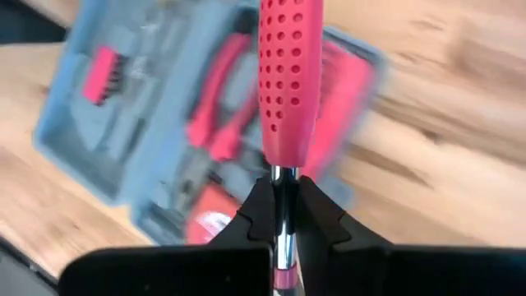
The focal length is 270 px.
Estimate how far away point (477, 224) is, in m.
0.17
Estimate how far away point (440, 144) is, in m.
0.18
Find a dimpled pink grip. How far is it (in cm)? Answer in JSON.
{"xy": [289, 16], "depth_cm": 8.3}
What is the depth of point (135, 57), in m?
0.25
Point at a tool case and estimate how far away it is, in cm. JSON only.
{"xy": [159, 56], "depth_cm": 23.4}
